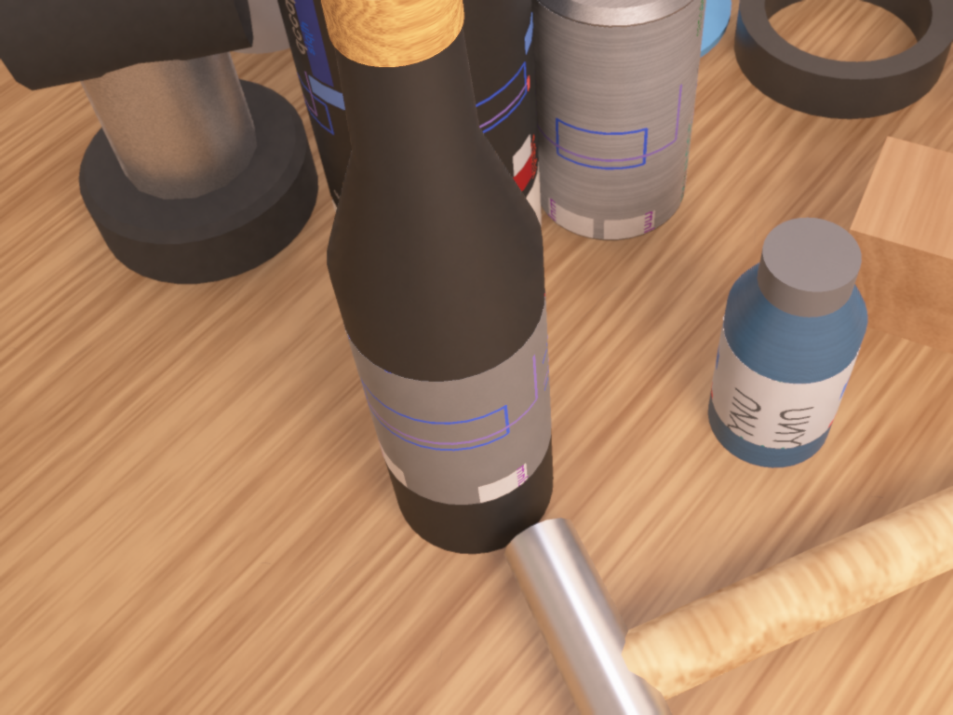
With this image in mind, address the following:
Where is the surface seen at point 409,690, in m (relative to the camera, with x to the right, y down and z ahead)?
(-0.023, 0.113, 0.374)

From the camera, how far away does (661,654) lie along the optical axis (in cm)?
34.9

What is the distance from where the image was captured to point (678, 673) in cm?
34.9

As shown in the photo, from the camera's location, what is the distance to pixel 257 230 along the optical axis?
0.466 metres

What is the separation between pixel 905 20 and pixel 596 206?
0.208 meters

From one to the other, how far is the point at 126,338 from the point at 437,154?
0.259 m

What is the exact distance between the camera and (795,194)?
0.486m

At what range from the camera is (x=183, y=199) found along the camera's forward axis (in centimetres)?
46.4

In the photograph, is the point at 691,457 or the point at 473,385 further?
the point at 691,457

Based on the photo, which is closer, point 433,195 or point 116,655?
point 433,195

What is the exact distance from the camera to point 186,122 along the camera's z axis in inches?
17.08

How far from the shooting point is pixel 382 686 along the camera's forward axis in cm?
37.6

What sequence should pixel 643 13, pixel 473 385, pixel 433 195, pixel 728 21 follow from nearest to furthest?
pixel 433 195
pixel 473 385
pixel 643 13
pixel 728 21

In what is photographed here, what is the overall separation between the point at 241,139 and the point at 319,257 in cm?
6.1

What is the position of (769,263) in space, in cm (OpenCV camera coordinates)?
(9.1, -2.9, 34.3)

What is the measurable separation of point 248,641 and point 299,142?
0.214 m

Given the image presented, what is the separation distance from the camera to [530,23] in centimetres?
39.1
